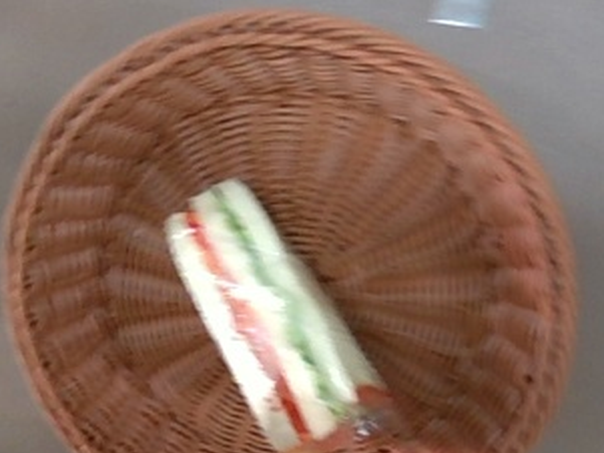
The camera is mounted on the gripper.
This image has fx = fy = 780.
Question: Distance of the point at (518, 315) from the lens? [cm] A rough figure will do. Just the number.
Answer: 39

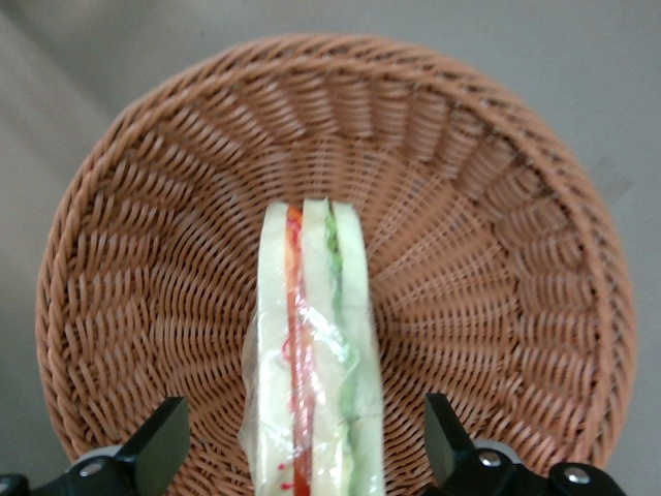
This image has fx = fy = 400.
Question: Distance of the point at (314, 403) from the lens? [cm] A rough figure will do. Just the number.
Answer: 14

